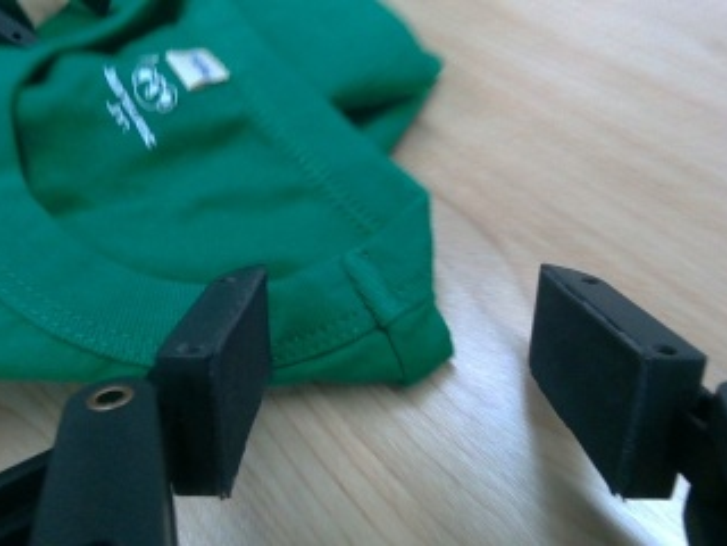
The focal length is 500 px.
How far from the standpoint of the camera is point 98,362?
10.6cm

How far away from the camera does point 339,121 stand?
0.14m

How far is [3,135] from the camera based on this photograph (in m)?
0.14

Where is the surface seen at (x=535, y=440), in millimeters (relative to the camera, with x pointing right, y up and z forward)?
(38, -37, 109)

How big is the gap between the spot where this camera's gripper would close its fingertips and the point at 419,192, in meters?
0.03

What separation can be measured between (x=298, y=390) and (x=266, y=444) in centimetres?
1.6

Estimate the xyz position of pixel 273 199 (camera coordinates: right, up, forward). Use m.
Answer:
(-0.025, 0.020, 0.135)

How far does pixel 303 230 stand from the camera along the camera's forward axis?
0.417ft

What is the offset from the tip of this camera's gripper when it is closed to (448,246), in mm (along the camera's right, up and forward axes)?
(16, 14, 24)

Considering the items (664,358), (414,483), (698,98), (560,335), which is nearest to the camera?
(664,358)

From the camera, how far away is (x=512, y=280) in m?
0.13

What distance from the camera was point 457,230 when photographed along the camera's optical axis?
13.9 cm

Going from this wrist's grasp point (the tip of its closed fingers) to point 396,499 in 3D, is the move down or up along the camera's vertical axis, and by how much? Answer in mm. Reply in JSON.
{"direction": "down", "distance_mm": 43}

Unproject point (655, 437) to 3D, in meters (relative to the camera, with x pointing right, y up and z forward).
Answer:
(0.041, -0.023, 0.069)

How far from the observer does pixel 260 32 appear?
171mm

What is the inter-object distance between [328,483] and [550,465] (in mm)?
49

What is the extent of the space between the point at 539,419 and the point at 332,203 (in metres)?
0.07

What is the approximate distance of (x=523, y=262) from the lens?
13.0 centimetres

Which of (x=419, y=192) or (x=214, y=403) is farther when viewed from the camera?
(x=419, y=192)

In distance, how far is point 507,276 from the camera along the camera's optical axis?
0.13 m

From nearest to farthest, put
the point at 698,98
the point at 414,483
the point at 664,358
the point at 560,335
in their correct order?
the point at 664,358
the point at 560,335
the point at 414,483
the point at 698,98

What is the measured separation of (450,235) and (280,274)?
49 millimetres

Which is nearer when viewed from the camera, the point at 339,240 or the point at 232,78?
the point at 339,240

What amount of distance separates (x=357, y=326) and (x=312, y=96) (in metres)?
0.08

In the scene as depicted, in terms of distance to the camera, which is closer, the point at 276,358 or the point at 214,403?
the point at 214,403

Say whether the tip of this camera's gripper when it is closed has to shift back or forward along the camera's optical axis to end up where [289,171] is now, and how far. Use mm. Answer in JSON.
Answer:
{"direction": "forward", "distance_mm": 25}
